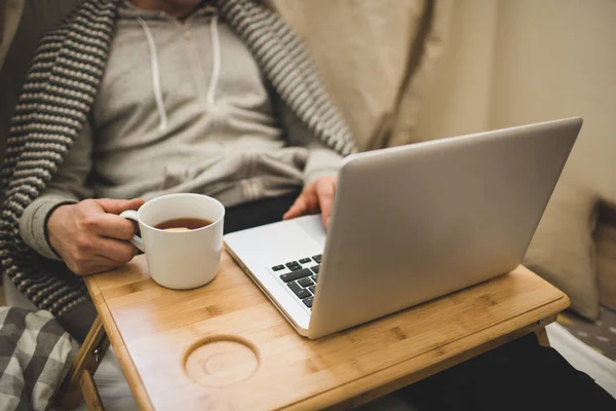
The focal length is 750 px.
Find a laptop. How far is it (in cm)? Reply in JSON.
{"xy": [409, 225], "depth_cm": 67.7}
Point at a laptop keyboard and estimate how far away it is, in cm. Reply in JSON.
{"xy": [300, 276], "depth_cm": 78.4}
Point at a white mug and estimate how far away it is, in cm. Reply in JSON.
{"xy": [180, 246], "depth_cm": 73.7}
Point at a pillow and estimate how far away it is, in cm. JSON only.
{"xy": [568, 247], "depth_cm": 114.9}
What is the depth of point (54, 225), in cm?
85.2
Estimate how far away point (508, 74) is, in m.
1.196
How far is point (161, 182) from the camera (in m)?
1.020
